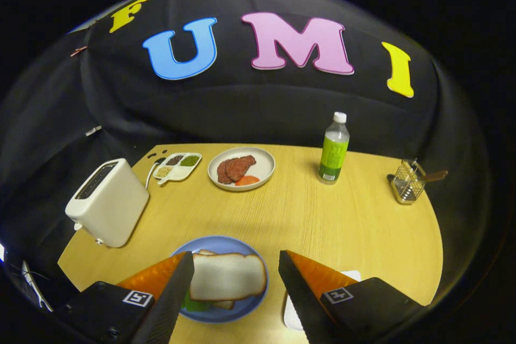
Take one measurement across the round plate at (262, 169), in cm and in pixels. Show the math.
Real size ≈ 19.9 cm
Edges: (208, 169), (274, 169)
Apparent size = 274 − 208 = 66 px
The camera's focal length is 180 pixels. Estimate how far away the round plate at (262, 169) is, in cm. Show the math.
Depth = focal length × real size / apparent size = 180 × 19.9 / 66 = 54.3 cm
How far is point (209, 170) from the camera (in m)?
0.515
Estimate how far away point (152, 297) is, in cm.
6.7
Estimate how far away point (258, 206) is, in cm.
41.6
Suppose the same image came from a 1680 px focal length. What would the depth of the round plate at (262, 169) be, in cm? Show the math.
Depth = focal length × real size / apparent size = 1680 × 19.9 / 66 = 506.5 cm
